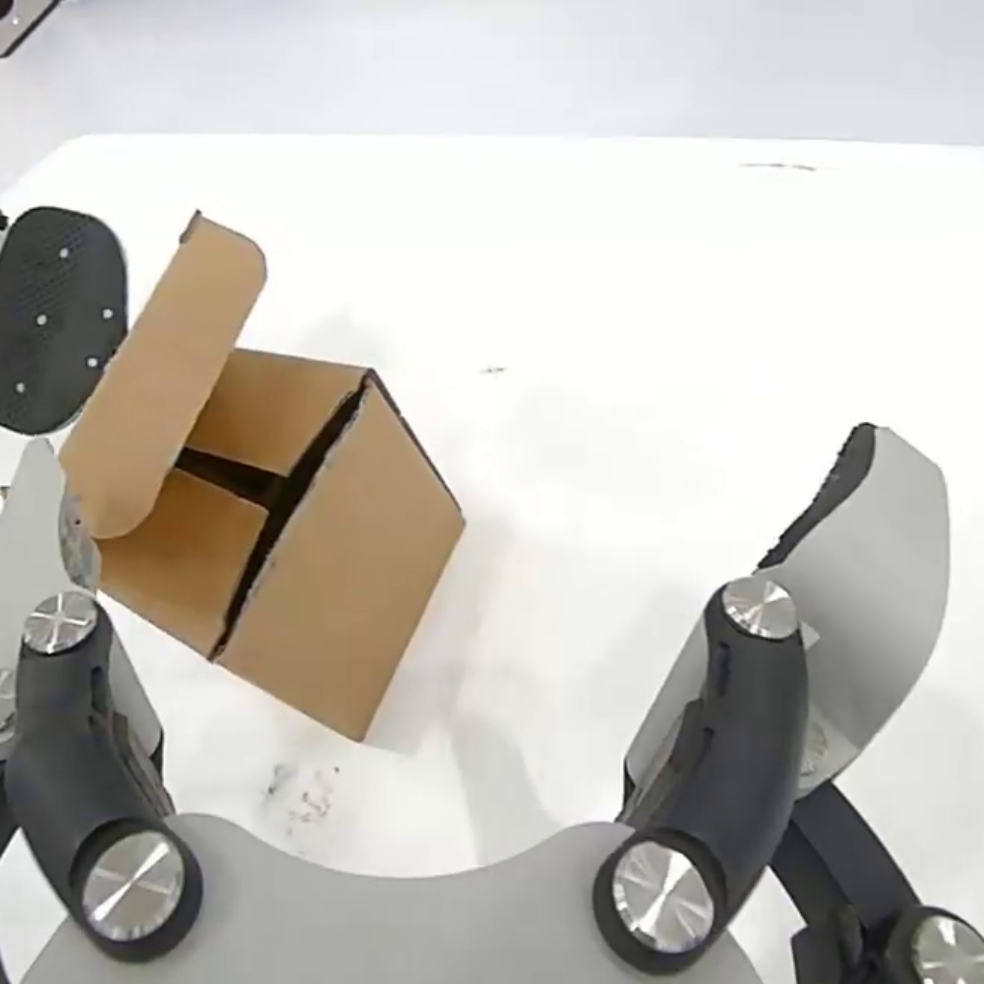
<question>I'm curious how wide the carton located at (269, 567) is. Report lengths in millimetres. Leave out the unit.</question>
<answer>81</answer>
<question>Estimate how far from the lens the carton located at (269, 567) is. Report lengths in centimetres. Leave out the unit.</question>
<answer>18.2</answer>
